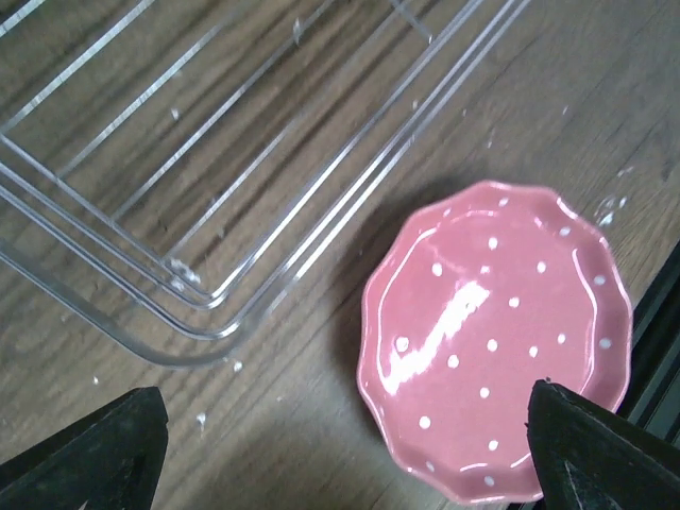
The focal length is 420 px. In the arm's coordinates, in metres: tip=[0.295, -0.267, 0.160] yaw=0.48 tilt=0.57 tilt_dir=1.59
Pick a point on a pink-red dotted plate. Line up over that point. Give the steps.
Pink-red dotted plate: pixel (499, 340)
Where the gripper would land: (275, 338)
Offset right in the image: about 0.141 m
Offset up in the image: about -0.006 m
Image right, in the arm's axes = (cos(yaw), sin(yaw)) = (cos(0.48), sin(0.48)) = (0.887, 0.462)
Image up, in the arm's axes = (-sin(yaw), cos(yaw)) = (-0.462, 0.887)
Move = offset right * image right + offset up * image up = 0.141 * (0.887, 0.462) + (-0.006) * (-0.462, 0.887) = (0.128, 0.060) m
New position = tip + move = (0.295, -0.267) + (0.128, 0.060) = (0.423, -0.207) m
Length of the move = sqrt(0.128^2 + 0.060^2) = 0.141 m
Lined up before the move (within 0.02 m)? 0.141 >= 0.02, so no
